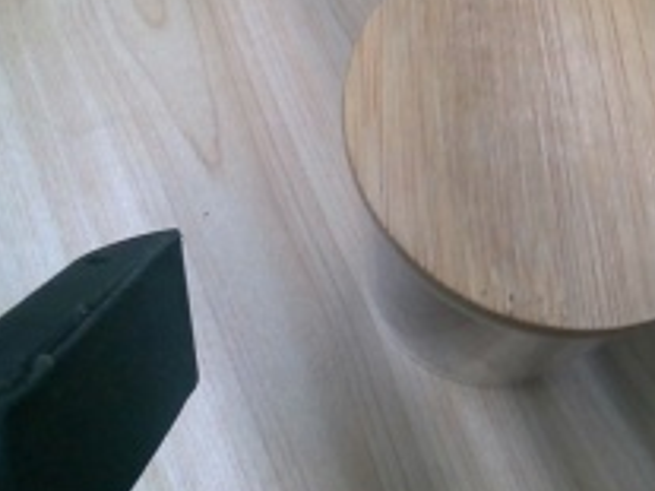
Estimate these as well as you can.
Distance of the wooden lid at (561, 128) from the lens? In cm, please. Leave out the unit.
9.8

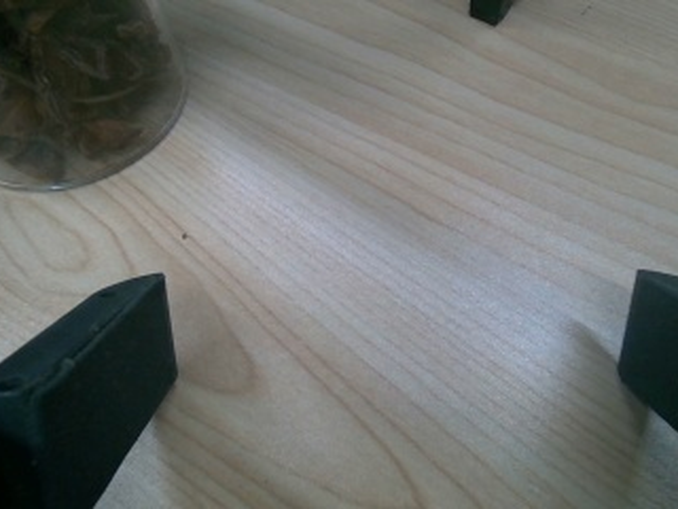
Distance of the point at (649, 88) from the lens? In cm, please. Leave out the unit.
12.8

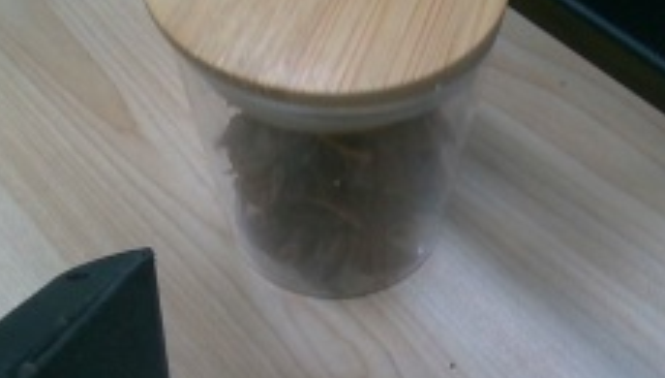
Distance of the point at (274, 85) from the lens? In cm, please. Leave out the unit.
10.1

